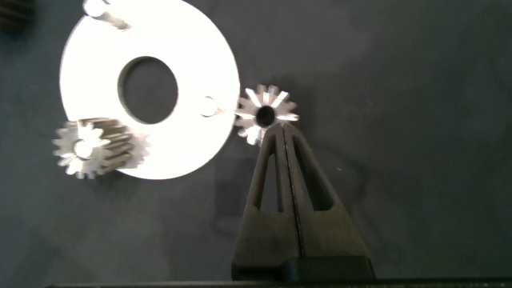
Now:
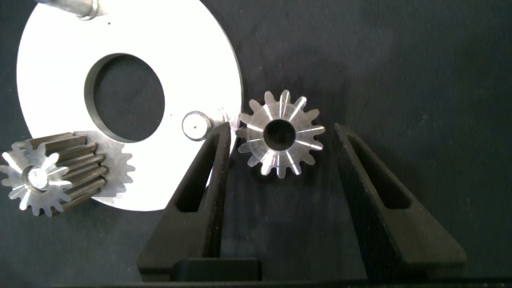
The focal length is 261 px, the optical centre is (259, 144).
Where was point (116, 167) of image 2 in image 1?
[138, 144]
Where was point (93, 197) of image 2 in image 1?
[118, 169]
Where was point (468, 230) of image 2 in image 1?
[403, 186]
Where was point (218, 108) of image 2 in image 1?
[220, 97]
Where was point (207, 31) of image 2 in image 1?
[213, 41]
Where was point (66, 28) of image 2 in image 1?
[105, 37]
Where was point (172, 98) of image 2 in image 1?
[186, 88]
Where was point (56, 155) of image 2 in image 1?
[100, 130]
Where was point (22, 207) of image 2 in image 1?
[69, 172]
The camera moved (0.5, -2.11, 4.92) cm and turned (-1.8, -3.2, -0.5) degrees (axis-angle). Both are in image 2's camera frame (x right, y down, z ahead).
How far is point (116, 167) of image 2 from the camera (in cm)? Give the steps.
Same point in image 1: (138, 144)
Lens distortion: small
Without the rotation = (138, 144) rotated by (1.8, 3.2, 0.5) degrees = (155, 135)
Parallax in x = 155 - 116 = 39 px
Pixels from centre = 155 - 259 = -104 px
Depth = (focal length × move right - pixels from centre × move ahead) / parallax = (261 × 0.5 - (-104) × 4.92) / 39 = (130.5 - (-511.68)) / 39 = 642.18 / 39 = 16.5 cm
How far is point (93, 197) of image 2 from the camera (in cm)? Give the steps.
Same point in image 1: (118, 169)
Lens distortion: small
Without the rotation = (118, 169) rotated by (1.8, 3.2, 0.5) degrees = (136, 159)
Parallax in x = 136 - 93 = 43 px
Pixels from centre = 136 - 259 = -123 px
Depth = (focal length × move right - pixels from centre × move ahead) / parallax = (261 × 0.5 - (-123) × 4.92) / 43 = (130.5 - (-605.16)) / 43 = 735.66 / 43 = 17.1 cm
